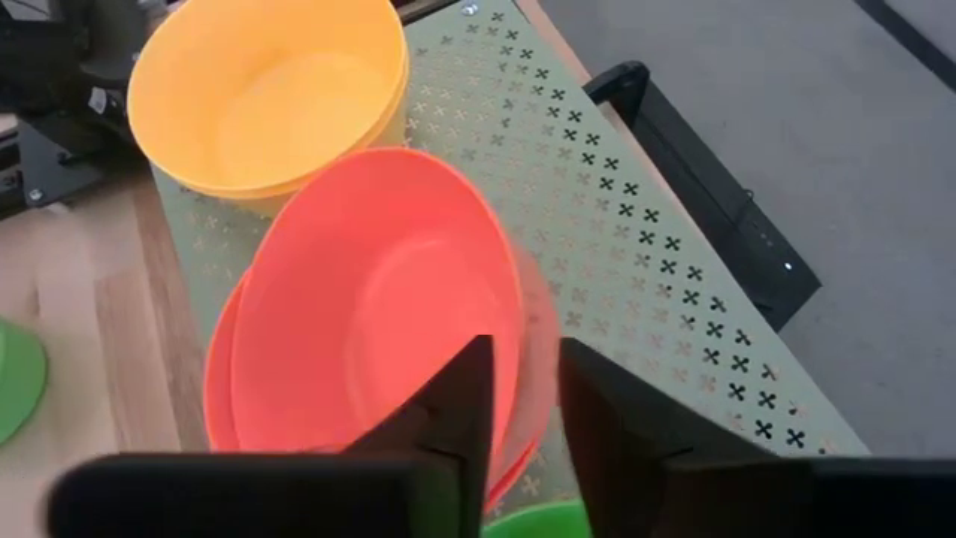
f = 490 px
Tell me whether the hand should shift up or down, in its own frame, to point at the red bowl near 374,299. down
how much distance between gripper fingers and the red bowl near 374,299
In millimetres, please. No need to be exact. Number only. 99
